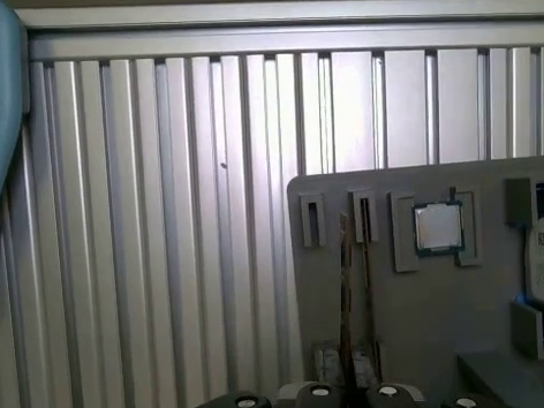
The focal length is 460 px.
- 6 inches — is the spot at 149,262 closer than that to the camera?
(a) No (b) Yes
- a
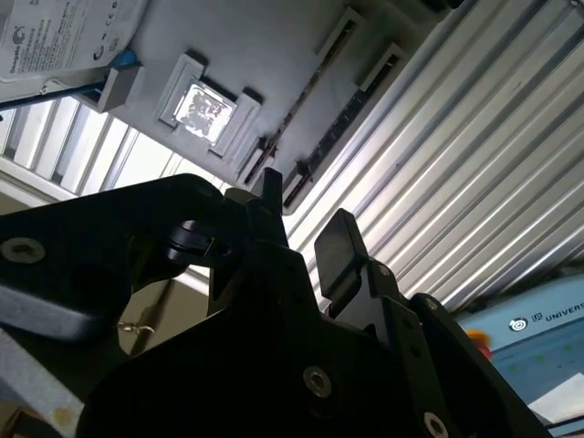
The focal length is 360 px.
- 7 inches — is the spot at 356,316 closer than that to the camera?
(a) Yes (b) No
- a
